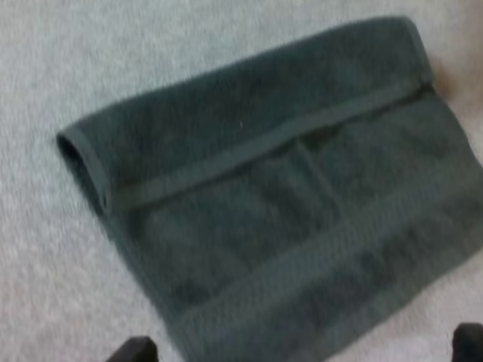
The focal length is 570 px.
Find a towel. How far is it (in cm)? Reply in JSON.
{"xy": [281, 195], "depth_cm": 36.3}
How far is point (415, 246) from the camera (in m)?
0.39
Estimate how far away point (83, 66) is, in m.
0.33
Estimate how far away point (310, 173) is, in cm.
37.5
